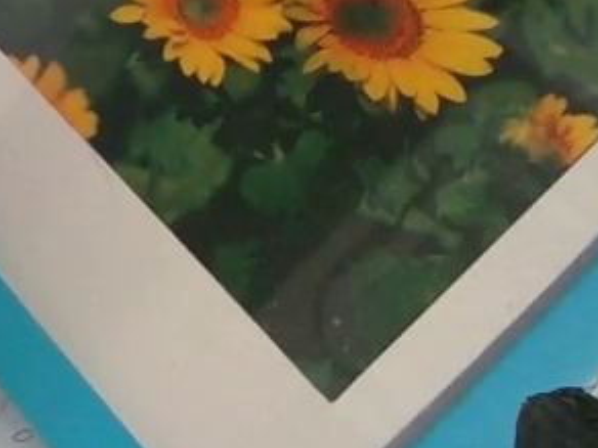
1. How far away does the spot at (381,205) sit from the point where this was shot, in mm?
~283 mm
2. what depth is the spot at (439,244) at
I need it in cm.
~28.3 cm
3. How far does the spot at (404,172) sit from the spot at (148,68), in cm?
~8.6 cm
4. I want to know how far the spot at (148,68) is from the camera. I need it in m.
~0.281 m
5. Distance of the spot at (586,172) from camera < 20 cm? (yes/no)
no
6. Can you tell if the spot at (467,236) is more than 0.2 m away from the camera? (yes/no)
yes
